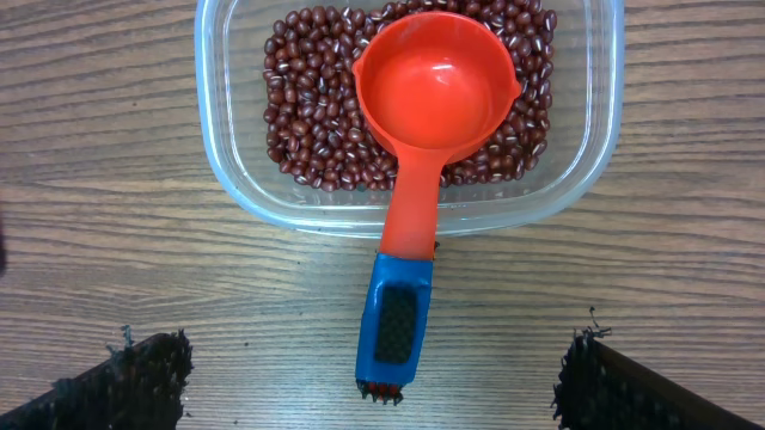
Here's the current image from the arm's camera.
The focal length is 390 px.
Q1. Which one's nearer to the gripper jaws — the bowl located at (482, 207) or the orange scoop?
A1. the bowl

